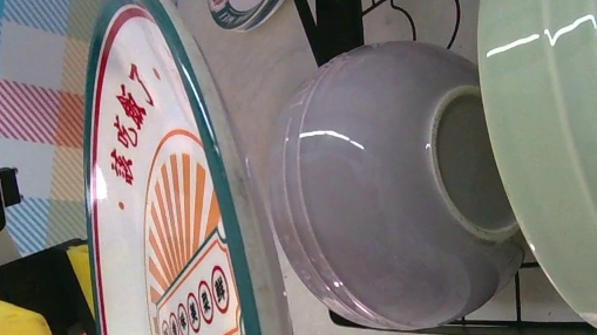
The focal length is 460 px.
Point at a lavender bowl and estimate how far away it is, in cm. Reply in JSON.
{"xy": [380, 195], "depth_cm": 19.2}
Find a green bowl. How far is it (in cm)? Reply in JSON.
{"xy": [570, 102], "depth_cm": 11.7}
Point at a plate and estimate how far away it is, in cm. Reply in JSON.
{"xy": [163, 243], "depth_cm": 17.5}
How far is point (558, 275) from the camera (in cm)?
13.4
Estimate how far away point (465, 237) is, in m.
0.20
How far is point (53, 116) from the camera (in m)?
0.73
